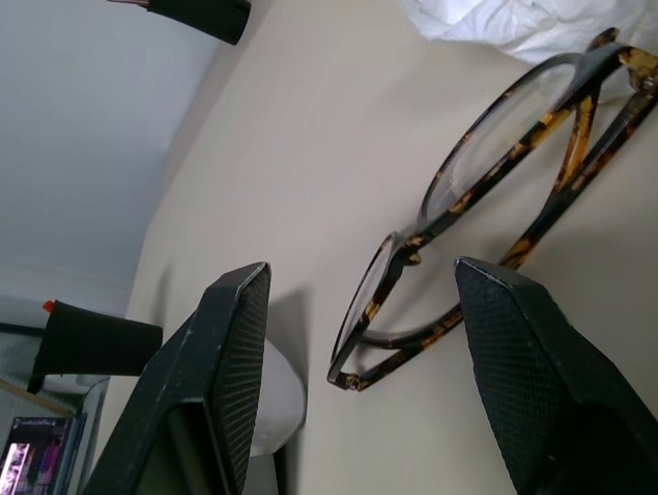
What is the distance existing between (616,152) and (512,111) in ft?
0.112

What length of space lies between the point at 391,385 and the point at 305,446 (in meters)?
0.062

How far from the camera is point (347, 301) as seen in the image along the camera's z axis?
0.596 ft

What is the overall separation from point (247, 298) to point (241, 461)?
0.094 ft

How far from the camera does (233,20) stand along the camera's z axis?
22.24 inches

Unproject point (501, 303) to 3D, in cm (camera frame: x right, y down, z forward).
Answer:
(3.2, 1.1, 7.7)

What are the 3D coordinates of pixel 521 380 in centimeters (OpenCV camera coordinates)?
(3.3, 2.3, 7.0)

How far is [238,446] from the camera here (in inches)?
2.77

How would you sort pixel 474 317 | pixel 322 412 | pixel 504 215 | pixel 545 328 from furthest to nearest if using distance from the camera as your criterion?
pixel 322 412 → pixel 504 215 → pixel 474 317 → pixel 545 328

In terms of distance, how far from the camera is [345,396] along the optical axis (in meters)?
0.166

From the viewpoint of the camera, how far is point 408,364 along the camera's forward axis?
0.140m

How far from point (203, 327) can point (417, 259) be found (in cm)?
8.7

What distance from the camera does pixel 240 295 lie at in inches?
2.93

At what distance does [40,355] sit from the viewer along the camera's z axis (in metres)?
0.418

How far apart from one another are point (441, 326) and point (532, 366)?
0.188ft

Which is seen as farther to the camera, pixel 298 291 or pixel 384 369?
pixel 298 291

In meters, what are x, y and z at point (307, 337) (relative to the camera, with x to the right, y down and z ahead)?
(-0.011, 0.044, 0.201)

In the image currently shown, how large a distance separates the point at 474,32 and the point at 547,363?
0.303ft

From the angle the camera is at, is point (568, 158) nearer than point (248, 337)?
No

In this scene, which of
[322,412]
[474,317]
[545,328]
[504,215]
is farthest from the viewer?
[322,412]

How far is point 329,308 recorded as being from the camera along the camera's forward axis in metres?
0.193

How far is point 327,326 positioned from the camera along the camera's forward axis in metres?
0.190

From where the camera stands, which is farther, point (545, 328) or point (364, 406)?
point (364, 406)
